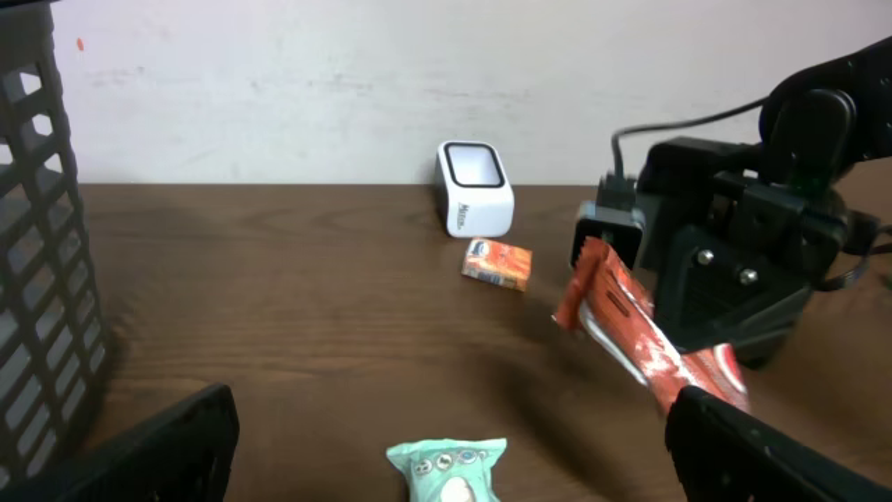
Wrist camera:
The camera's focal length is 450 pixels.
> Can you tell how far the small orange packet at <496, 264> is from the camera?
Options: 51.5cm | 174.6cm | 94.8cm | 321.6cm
51.5cm
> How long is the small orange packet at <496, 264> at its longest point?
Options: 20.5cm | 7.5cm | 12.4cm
7.5cm
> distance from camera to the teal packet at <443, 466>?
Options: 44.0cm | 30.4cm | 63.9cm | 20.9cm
30.4cm
